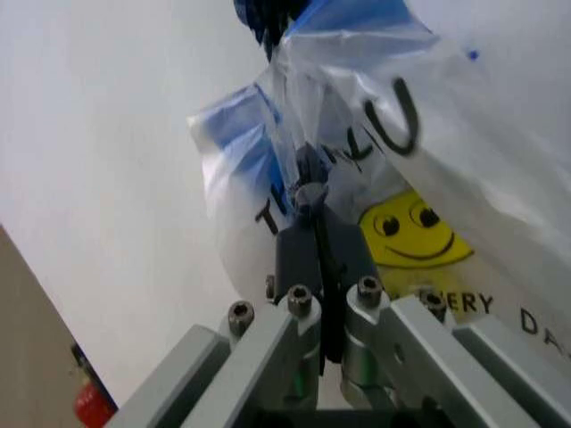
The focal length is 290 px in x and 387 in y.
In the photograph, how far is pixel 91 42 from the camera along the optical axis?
16.82 inches

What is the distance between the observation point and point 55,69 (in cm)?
47.0

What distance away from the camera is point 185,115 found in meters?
0.402

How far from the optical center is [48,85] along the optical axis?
48.7 centimetres
